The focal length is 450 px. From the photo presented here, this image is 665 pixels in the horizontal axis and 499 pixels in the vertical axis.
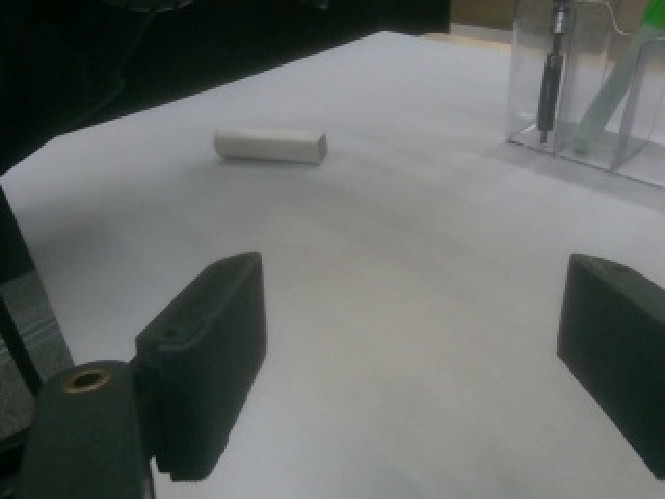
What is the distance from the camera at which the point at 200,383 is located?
70mm

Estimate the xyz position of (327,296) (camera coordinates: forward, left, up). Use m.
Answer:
(0.235, 0.002, -0.024)

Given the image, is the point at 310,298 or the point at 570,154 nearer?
the point at 310,298

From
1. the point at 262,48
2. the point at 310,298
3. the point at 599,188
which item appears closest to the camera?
the point at 310,298

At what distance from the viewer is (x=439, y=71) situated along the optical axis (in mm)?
478

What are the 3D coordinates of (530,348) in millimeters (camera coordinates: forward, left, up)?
(189, -86, -43)

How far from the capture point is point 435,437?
0.17m

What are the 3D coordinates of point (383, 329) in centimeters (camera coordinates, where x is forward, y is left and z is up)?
(21.1, -2.4, -3.8)

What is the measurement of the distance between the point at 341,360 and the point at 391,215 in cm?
11.3

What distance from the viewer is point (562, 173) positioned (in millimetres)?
292

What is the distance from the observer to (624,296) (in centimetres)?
7.8

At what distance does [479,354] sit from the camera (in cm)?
19.1

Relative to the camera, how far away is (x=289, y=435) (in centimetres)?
17.7

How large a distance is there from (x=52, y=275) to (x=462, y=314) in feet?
0.79

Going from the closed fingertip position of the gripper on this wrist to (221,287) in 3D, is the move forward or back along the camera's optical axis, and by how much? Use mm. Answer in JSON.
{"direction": "back", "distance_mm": 26}

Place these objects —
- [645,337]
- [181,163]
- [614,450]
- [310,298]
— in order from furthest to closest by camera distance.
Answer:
[181,163]
[310,298]
[614,450]
[645,337]

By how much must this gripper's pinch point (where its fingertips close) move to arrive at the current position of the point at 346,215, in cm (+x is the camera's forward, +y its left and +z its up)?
(17.9, 0.9, 2.8)

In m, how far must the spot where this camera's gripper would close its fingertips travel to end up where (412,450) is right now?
0.09

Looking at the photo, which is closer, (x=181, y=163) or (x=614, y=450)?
(x=614, y=450)

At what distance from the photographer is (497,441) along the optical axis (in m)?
0.16

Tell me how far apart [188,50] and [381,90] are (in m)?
0.58

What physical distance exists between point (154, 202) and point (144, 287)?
96 millimetres

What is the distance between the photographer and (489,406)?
0.17 m

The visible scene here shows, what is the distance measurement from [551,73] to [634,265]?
0.14m

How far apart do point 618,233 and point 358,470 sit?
188 mm

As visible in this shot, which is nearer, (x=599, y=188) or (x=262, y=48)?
(x=599, y=188)

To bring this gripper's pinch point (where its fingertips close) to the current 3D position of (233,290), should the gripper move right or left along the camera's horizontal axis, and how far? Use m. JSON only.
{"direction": "left", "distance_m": 0.037}
